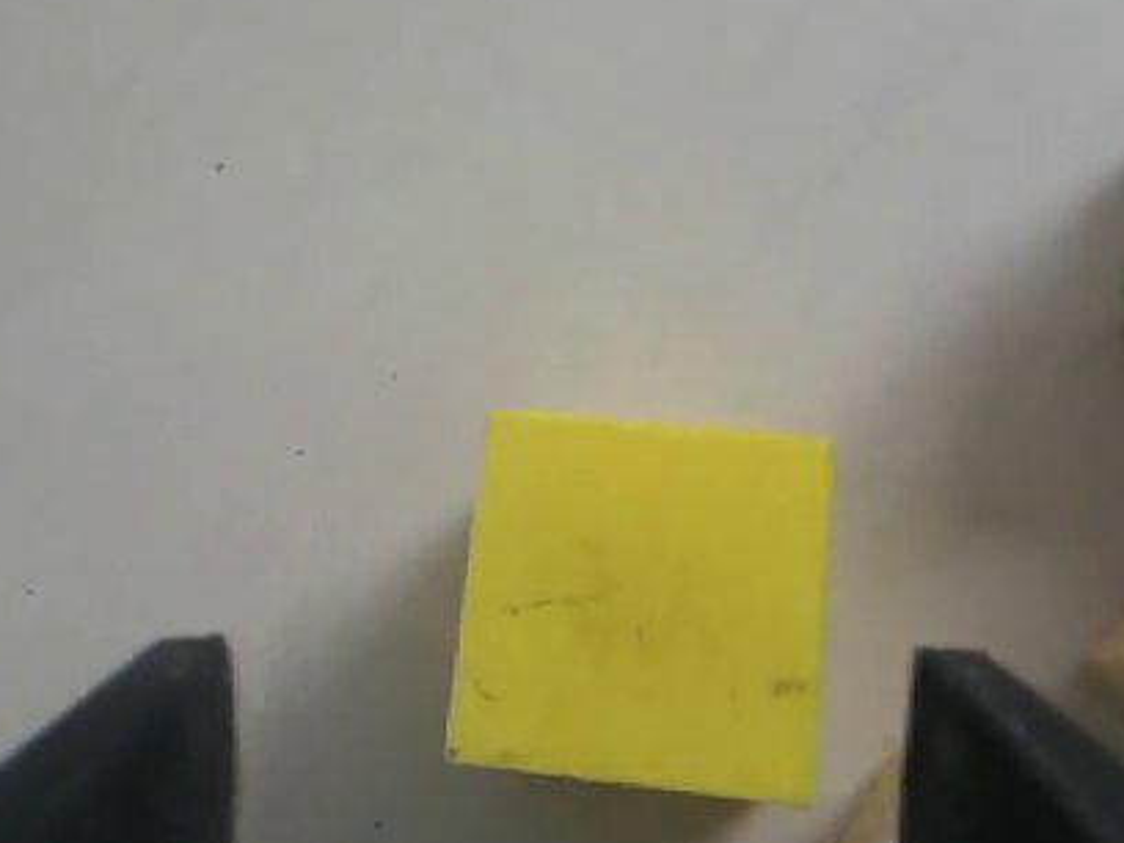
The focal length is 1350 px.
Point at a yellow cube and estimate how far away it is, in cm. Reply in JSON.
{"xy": [643, 601], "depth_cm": 22.3}
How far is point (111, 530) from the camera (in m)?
0.295
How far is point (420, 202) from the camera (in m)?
0.306
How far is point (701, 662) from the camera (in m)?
0.220
